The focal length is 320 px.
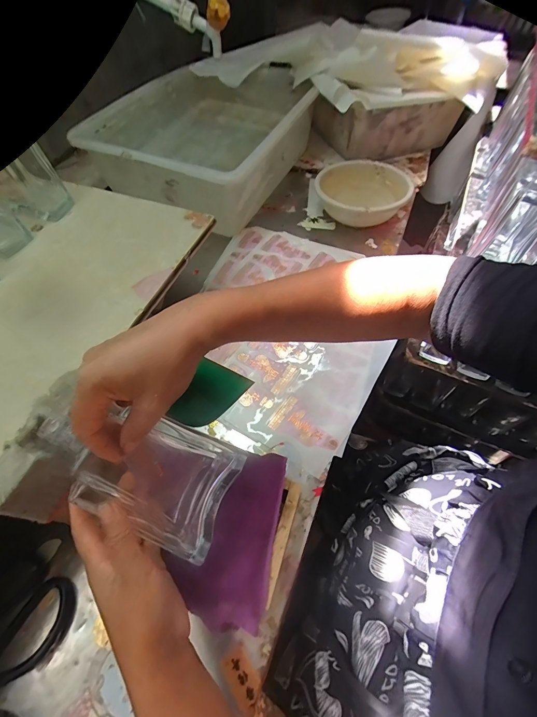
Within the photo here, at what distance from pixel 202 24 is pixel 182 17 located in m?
0.039

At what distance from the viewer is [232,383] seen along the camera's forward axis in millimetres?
274

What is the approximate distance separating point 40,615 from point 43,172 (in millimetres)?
566

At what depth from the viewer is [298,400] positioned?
459 millimetres

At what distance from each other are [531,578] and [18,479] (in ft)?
1.207

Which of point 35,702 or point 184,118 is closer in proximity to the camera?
point 35,702

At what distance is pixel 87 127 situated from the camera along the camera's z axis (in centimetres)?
62.3

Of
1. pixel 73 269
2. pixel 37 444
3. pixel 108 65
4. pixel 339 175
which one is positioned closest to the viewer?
pixel 37 444

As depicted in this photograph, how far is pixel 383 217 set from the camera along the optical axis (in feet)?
2.104

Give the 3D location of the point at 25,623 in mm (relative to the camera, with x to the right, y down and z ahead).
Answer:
(-255, 277, 332)

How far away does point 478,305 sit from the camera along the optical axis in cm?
23.6

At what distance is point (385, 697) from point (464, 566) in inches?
6.99

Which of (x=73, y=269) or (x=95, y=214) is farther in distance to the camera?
(x=95, y=214)

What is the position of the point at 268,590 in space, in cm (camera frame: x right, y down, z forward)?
(0.0, 22.7, 31.0)

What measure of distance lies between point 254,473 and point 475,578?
22.0 centimetres

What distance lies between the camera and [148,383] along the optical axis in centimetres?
22.2

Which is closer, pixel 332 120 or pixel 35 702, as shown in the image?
pixel 35 702

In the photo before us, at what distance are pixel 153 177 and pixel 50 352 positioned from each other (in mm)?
391

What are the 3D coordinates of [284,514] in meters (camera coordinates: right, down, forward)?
(0.018, 0.171, 0.349)

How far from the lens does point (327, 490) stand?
1.625ft

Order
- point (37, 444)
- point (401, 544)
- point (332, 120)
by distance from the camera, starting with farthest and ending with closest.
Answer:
point (332, 120) → point (401, 544) → point (37, 444)

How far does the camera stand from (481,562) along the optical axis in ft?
0.674

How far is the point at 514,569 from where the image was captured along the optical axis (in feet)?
0.625
